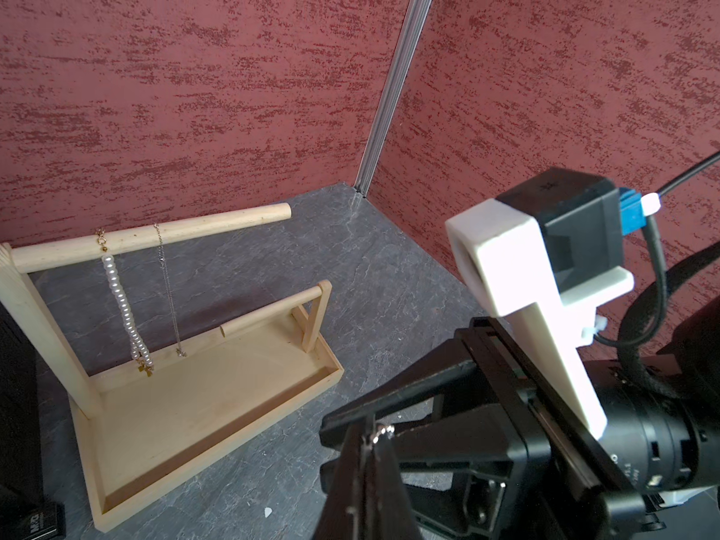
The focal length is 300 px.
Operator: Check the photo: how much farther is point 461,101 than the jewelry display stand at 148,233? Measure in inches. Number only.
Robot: 16.5
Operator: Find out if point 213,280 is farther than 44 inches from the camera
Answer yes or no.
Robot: no
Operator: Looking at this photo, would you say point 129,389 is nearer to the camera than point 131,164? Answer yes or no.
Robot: yes
